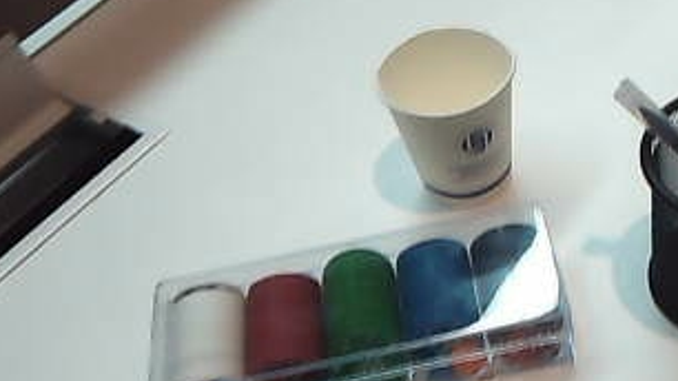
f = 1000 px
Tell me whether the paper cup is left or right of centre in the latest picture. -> right
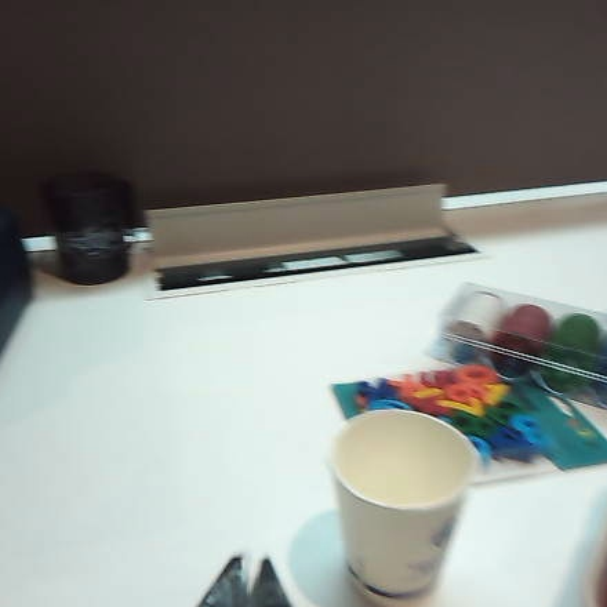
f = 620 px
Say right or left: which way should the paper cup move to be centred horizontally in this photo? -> left
